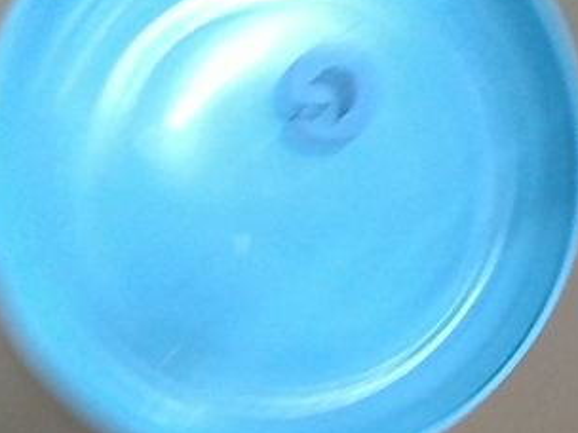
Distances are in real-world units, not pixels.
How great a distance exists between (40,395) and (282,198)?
107 millimetres

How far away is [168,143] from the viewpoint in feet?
0.805

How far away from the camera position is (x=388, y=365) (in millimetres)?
263

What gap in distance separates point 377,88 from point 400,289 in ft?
0.234

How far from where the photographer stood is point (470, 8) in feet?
0.829

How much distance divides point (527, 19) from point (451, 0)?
0.085ft

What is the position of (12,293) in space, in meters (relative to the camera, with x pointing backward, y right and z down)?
(-0.221, -0.082, 0.023)

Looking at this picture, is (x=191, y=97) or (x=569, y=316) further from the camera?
(x=569, y=316)

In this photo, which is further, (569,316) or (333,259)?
(569,316)

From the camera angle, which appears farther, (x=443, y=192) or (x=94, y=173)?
(x=443, y=192)

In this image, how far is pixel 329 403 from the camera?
258 millimetres

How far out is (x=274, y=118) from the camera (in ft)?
0.824

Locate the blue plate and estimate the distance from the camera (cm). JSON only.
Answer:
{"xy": [147, 251], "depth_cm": 24.6}

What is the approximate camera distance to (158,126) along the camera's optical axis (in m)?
0.244

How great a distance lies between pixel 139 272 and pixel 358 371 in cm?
8.5

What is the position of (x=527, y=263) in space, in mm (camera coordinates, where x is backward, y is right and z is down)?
(-261, 86, 17)

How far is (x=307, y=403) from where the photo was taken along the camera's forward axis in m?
0.257

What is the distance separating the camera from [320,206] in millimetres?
257
